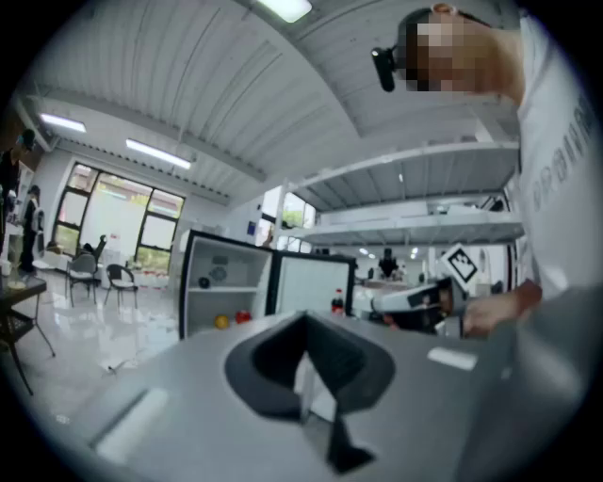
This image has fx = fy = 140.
The real-world distance between the surface at (351,124) and the surface at (260,227) is approximately 4.02 meters.
For the surface at (349,179) versus the surface at (351,124), closer to the camera is the surface at (349,179).
From where the picture was taken, the surface at (200,195) is about 3.23 meters away.
The surface at (260,227) is at a depth of 4.65 meters.
Looking through the camera, the surface at (290,154) is about 2.10 meters away.
